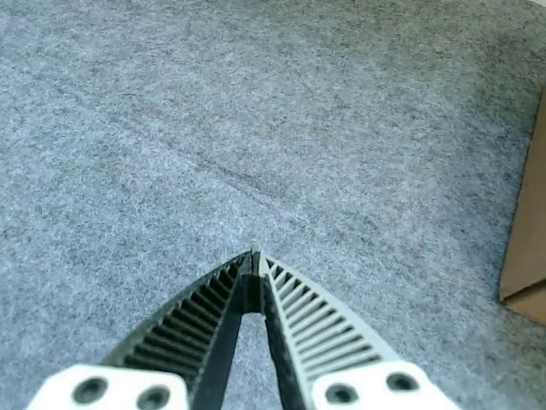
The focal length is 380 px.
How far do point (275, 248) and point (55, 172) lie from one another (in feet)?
0.38

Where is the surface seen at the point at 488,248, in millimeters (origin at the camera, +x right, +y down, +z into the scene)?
(110, 23, 198)

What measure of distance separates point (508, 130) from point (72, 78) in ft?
0.88

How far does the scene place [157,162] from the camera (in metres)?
0.20

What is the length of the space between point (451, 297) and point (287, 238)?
83mm

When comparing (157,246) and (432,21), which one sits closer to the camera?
(157,246)

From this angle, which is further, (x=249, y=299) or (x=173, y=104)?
(x=173, y=104)

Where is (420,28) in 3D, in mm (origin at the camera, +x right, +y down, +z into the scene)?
(109, -131, 287)

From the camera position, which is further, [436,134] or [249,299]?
[436,134]

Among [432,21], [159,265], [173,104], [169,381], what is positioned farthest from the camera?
[432,21]

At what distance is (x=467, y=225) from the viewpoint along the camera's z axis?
0.669 ft

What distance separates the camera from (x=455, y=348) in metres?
0.17

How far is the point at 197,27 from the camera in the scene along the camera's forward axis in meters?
0.26

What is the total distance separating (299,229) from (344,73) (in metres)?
0.12

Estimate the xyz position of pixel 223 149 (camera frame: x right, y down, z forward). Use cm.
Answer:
(-2.7, -3.0, 21.2)

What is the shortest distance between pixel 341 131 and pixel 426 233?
0.07 meters

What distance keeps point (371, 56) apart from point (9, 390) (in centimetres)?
26.8

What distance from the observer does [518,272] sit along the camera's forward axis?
0.18 m

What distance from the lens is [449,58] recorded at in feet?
0.90

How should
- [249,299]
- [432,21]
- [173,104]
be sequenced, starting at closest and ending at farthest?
[249,299], [173,104], [432,21]

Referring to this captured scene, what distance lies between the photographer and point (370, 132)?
22.9 cm

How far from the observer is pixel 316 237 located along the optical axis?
191 mm

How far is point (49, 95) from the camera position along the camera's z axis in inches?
8.59
